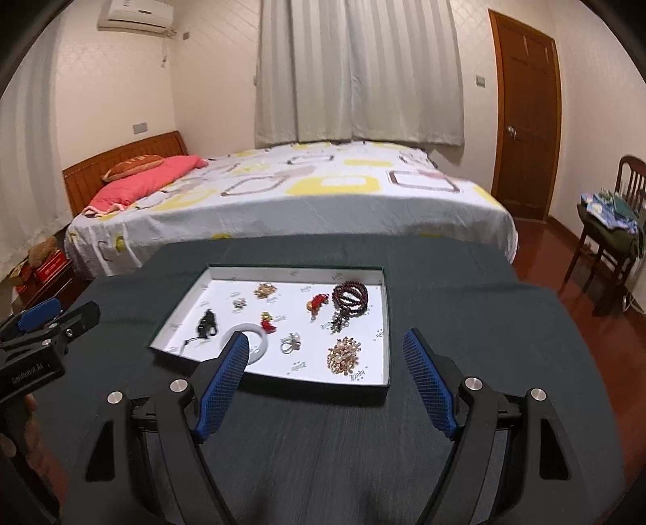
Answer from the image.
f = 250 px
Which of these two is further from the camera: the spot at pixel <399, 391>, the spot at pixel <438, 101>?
the spot at pixel <438, 101>
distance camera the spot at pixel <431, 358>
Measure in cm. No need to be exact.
9 centimeters
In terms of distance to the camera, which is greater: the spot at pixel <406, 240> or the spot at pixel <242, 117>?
the spot at pixel <242, 117>
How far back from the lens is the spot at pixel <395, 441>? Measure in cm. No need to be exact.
20 centimeters
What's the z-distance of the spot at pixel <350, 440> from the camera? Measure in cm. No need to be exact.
21 centimeters
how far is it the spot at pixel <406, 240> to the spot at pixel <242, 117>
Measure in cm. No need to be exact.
194 centimeters
